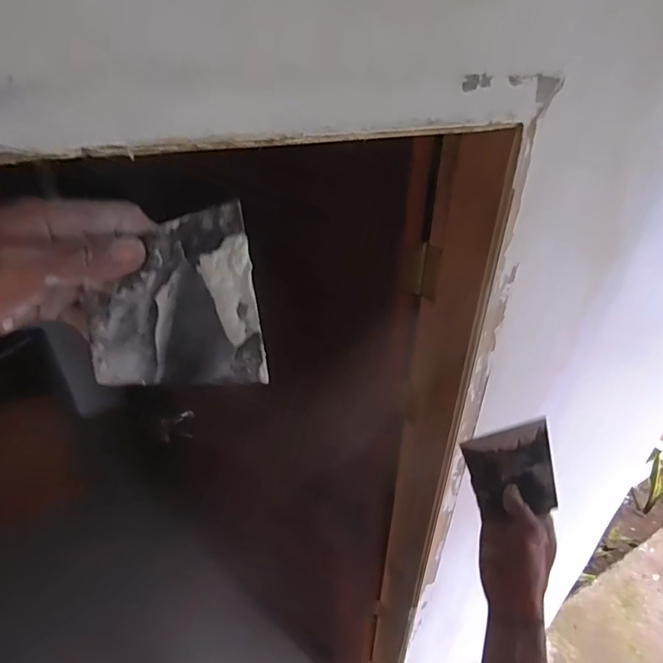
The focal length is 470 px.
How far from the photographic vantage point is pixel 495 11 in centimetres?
39.9

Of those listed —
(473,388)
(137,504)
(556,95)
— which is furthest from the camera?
(137,504)

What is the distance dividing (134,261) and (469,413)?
1.684 feet

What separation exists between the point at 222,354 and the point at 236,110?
176 millimetres

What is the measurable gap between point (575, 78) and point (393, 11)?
0.223 metres

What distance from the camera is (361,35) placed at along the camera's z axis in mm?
364

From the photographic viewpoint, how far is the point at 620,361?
4.179 feet

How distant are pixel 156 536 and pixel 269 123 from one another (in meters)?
1.837

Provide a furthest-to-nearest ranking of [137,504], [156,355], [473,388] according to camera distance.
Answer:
1. [137,504]
2. [473,388]
3. [156,355]

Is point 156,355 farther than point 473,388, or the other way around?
point 473,388

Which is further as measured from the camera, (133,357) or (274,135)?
(274,135)

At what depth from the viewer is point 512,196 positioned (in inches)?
19.73

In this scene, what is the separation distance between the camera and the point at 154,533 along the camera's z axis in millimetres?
1803

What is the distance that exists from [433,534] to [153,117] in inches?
29.44

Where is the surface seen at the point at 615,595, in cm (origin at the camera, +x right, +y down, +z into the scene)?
(141.6, 131.8, 204.2)

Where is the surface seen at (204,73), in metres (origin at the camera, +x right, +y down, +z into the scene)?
(-0.076, -0.156, 0.326)

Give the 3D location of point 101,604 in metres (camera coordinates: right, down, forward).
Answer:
(-0.813, 0.984, 1.607)

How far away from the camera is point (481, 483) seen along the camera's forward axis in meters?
0.477

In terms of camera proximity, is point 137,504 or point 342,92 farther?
point 137,504

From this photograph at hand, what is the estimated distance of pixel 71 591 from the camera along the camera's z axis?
1665 millimetres

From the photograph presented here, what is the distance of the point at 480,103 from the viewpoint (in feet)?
1.407

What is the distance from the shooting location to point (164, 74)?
315 millimetres

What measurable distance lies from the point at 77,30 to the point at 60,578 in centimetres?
197.6
